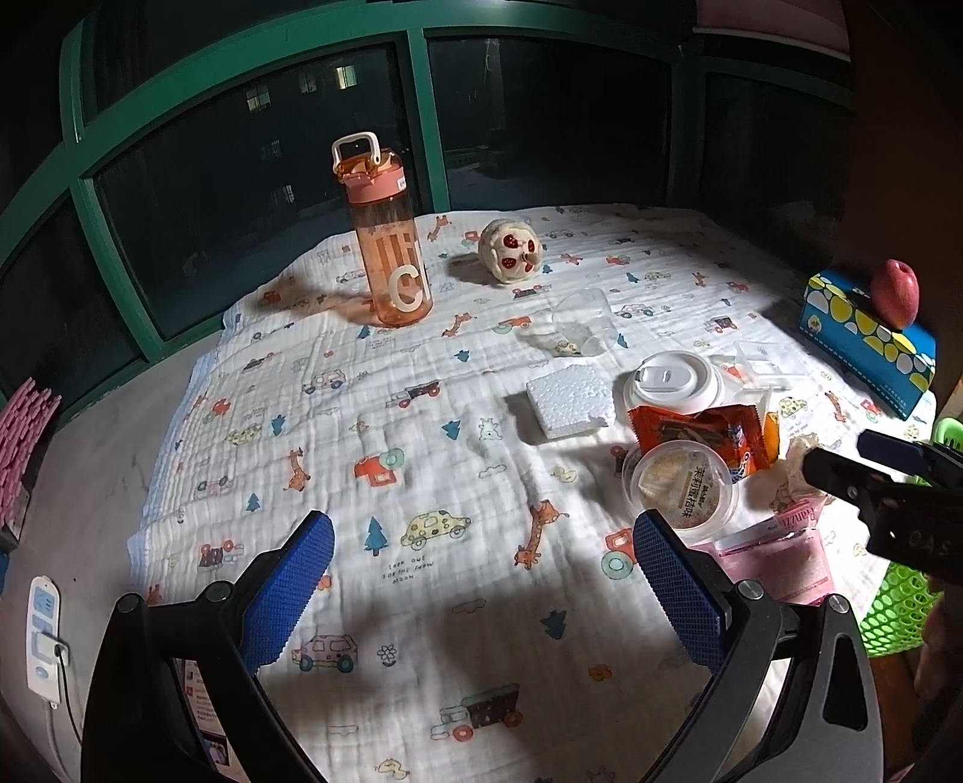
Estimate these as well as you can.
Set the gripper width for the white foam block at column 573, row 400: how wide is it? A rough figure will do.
It's about 7 centimeters across.
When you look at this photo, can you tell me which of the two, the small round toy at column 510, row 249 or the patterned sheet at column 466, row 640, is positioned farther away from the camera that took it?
The small round toy lies farther out.
